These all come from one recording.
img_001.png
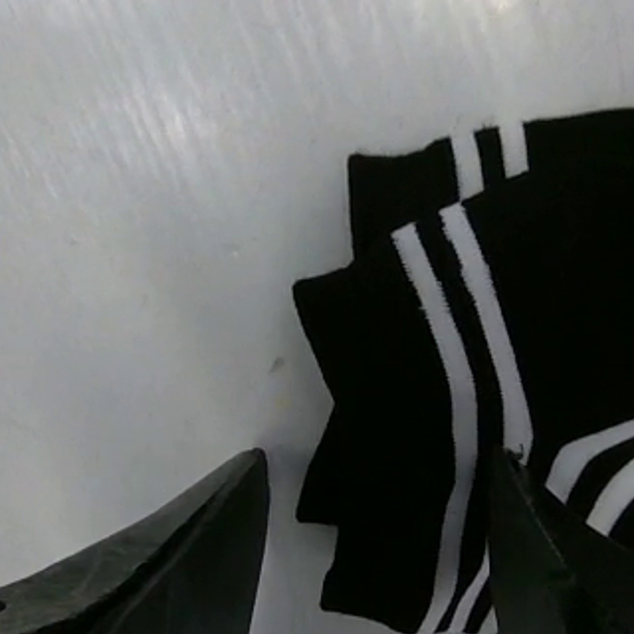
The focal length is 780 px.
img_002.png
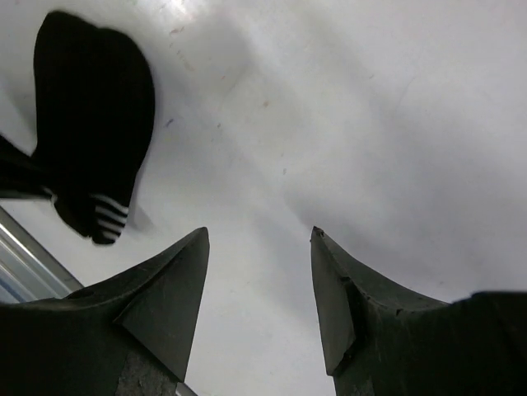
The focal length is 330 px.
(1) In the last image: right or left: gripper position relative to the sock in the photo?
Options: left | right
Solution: right
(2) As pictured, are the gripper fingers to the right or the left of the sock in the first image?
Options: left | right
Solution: left
